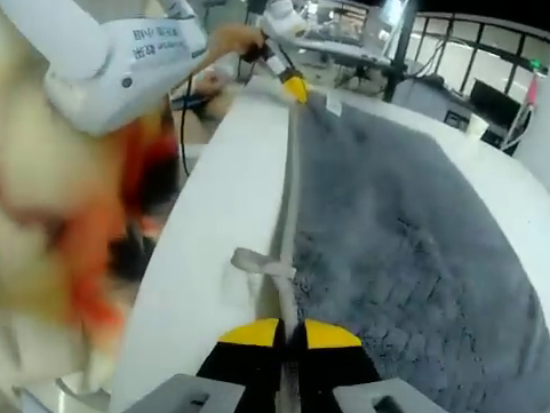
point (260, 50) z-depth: 387 mm
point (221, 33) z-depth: 347 mm
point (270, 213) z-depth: 218 mm
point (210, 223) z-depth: 199 mm
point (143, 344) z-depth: 114 mm
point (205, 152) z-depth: 275 mm
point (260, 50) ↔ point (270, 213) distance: 343 mm
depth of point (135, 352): 108 mm
